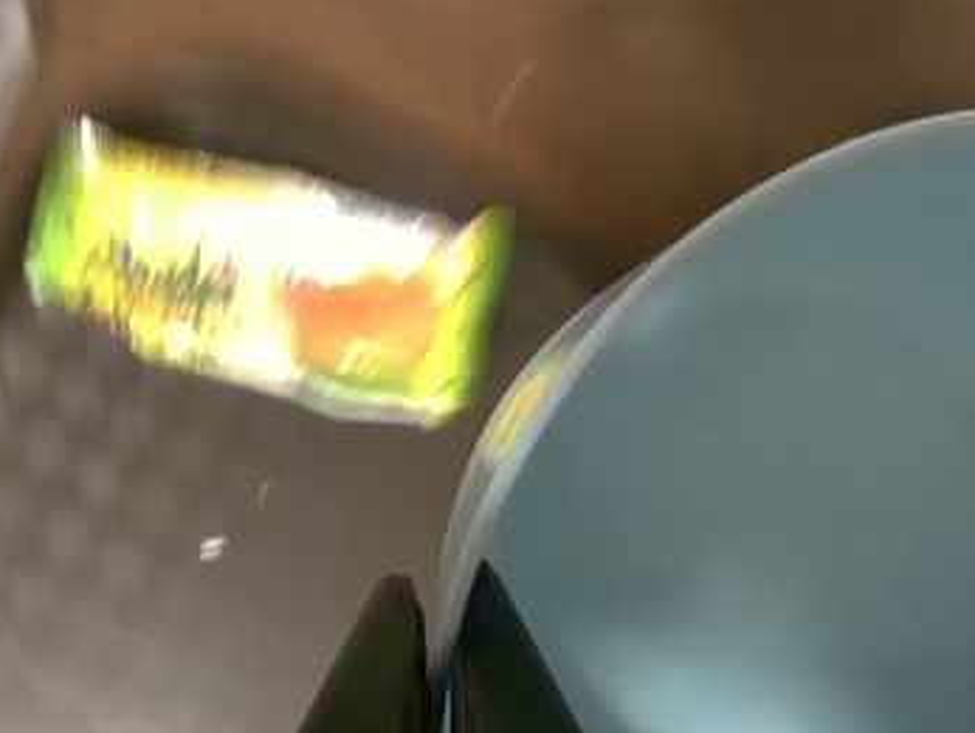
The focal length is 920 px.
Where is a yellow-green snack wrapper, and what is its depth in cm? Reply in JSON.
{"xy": [286, 286], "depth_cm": 25.7}
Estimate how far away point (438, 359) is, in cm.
25.6
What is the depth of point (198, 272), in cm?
25.6
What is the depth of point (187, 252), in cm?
25.5
